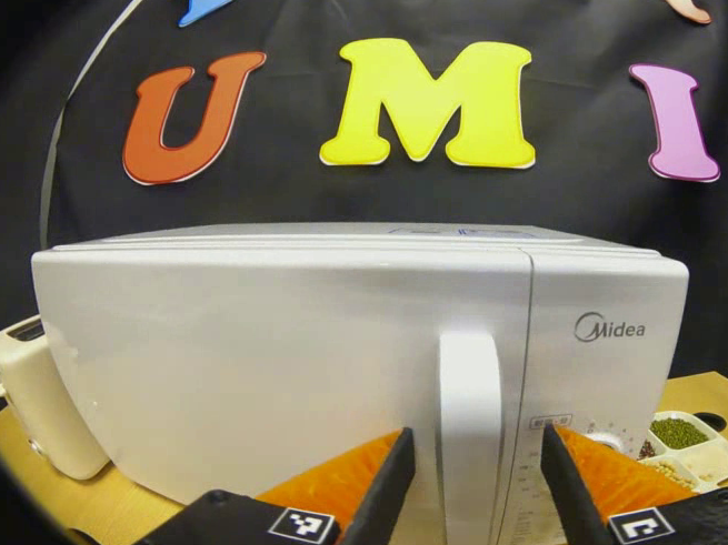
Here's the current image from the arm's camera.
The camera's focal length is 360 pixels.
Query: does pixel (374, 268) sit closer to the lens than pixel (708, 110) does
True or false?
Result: True
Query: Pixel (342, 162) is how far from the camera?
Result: Approximately 0.525 metres
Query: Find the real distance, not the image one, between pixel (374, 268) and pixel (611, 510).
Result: Approximately 0.118 metres
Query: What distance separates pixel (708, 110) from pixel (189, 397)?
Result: Approximately 0.878 metres
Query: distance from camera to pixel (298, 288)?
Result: Approximately 0.133 metres
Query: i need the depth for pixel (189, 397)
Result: Approximately 0.158 metres
